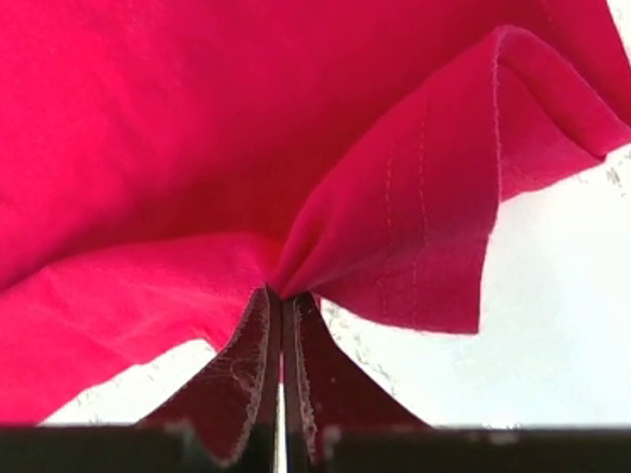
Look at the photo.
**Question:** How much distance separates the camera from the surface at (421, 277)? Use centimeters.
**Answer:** 16.0

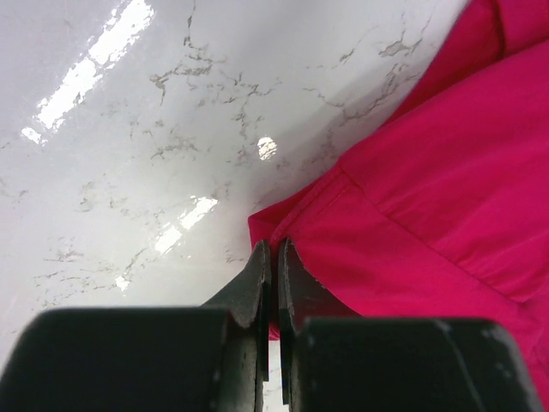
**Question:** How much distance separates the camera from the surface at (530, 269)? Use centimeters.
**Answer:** 19.8

